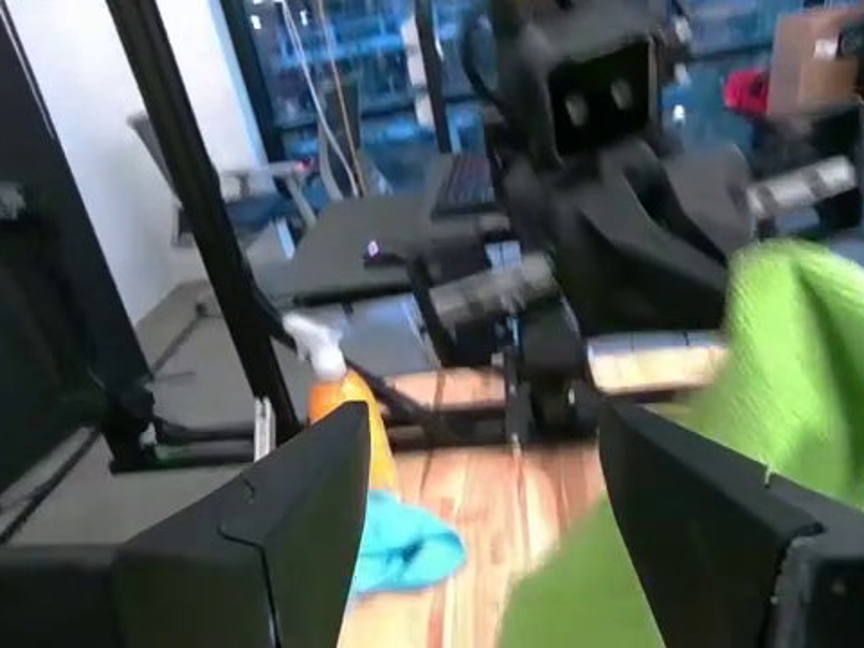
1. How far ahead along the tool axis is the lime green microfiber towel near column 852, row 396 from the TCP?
Looks like 0.048 m.
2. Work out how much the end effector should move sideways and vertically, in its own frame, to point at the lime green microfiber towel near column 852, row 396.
Go 0.105 m to the right and 0.020 m down.
